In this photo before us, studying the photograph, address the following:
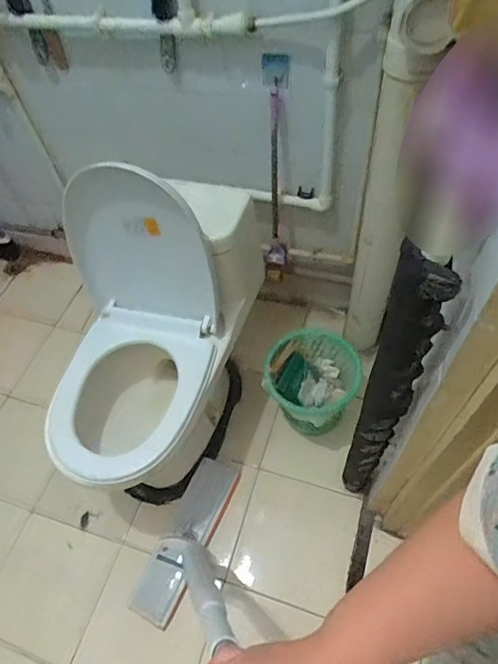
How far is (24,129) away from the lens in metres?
1.387

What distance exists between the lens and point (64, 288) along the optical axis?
178.7 centimetres

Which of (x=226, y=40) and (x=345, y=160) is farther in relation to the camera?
(x=345, y=160)

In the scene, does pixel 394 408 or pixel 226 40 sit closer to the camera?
pixel 394 408

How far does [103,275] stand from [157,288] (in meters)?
0.133

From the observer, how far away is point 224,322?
1.115 meters

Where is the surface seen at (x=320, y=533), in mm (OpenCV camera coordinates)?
(188, 531, 1183)

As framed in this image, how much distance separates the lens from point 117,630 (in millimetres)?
1126

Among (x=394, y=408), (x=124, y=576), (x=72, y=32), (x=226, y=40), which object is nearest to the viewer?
(x=394, y=408)

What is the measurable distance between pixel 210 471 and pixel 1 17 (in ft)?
4.182

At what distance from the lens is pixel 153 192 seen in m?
0.906

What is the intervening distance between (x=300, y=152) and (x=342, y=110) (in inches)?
6.14

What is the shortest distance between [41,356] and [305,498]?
42.90 inches

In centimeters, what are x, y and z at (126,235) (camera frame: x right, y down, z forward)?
(-27.8, -21.9, 101.7)

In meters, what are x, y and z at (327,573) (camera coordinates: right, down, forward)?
(0.201, 0.617, 1.148)

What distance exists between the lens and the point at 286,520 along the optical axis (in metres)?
1.204

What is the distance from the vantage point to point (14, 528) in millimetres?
1291

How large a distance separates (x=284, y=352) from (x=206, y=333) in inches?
9.97

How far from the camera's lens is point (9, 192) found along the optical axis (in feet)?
5.492

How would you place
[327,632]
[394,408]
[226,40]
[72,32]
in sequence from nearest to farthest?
[327,632] → [394,408] → [226,40] → [72,32]

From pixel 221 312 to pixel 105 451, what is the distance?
516 millimetres

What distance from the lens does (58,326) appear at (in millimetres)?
1741

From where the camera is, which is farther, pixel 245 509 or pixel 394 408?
pixel 245 509
